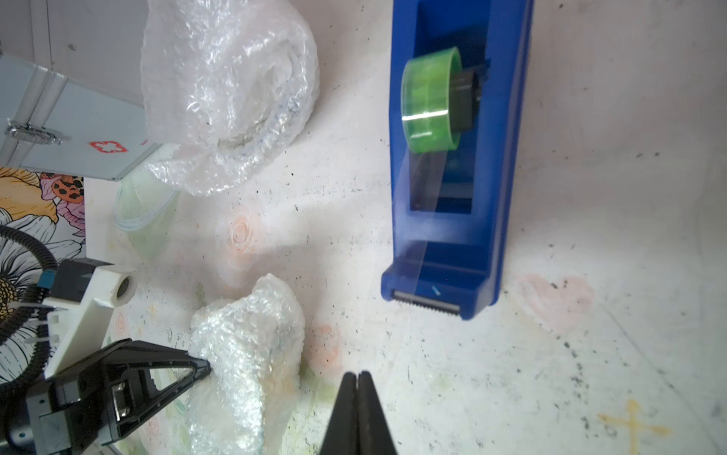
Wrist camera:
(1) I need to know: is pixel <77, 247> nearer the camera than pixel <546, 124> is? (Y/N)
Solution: N
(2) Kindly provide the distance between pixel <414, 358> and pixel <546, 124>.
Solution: 0.163 m
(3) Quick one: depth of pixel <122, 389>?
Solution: 0.216 m
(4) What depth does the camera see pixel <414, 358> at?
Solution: 0.188 m
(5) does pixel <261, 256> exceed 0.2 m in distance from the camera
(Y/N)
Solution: Y
